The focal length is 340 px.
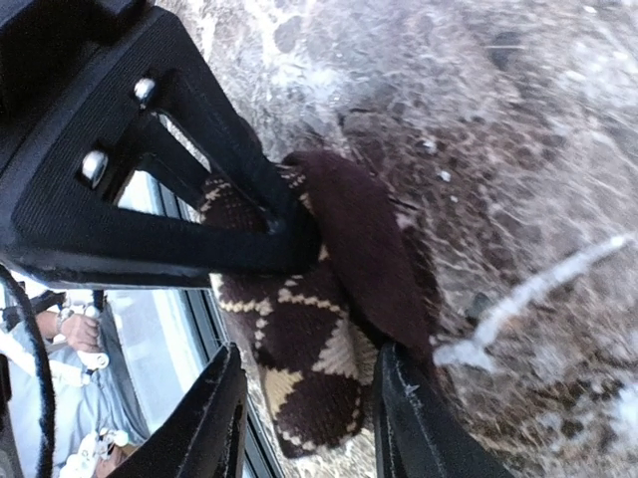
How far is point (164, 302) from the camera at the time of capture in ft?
0.860

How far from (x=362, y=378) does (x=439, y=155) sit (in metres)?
0.064

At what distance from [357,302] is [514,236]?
0.146 ft

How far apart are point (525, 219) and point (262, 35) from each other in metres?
0.124

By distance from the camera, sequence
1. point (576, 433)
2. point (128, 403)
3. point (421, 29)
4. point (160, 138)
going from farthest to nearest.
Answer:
1. point (128, 403)
2. point (160, 138)
3. point (421, 29)
4. point (576, 433)

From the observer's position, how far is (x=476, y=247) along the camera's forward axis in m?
0.074

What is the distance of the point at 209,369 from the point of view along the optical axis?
64mm

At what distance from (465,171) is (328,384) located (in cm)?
6.0

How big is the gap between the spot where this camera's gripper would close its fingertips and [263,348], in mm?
13

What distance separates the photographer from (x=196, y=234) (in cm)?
7.0

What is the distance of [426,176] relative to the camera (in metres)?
0.082

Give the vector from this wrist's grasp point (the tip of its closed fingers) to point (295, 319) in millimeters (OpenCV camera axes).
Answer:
(-4, -10, 2)

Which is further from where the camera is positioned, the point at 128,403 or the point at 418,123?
the point at 128,403

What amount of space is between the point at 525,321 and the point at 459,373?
2.4cm

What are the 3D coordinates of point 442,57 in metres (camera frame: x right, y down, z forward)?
(0.033, -0.045, 0.072)

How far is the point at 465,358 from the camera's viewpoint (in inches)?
3.07

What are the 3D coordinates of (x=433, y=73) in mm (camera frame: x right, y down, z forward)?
(31, -42, 75)

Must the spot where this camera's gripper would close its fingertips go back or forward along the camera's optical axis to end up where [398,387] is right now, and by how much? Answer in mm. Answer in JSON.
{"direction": "back", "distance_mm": 20}

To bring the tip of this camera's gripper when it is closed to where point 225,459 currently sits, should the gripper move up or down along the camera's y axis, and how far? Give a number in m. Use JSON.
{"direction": "down", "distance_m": 0.019}

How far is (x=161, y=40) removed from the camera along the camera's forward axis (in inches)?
2.52

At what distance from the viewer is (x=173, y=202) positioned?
0.742ft

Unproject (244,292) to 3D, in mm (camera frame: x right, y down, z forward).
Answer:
(-16, 13, 85)

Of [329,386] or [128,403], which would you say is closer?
[329,386]

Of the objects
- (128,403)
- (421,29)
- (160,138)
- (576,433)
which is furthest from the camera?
(128,403)

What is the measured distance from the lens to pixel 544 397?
2.40 inches
